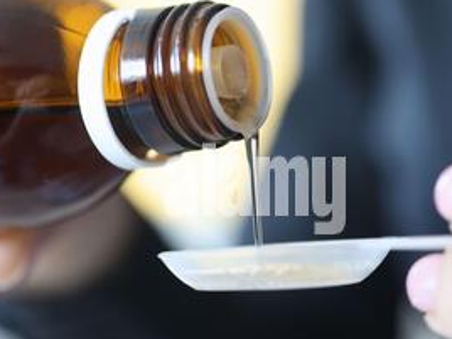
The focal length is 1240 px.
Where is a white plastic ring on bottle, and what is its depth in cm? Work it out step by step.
Location: (96, 91)
Opposite edges: (96, 22), (113, 164)
Span in the image = sqrt((113 - 96)**2 + (164 - 22)**2) = 143 px
Actual span ~ 2.9 cm
Depth = focal length * actual span / span in the image = 1240 * 2.9 / 143 = 25.1 cm
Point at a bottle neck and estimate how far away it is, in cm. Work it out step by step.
Location: (186, 80)
Opposite edges: (85, 120), (263, 48)
Span in the image = sqrt((263 - 85)**2 + (120 - 48)**2) = 192 px
Actual span ~ 3.9 cm
Depth = focal length * actual span / span in the image = 1240 * 3.9 / 192 = 25.2 cm
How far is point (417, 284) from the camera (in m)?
0.293
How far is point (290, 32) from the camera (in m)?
0.352
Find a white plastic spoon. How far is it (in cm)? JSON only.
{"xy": [290, 263], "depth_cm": 29.6}
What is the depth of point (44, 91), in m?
0.257
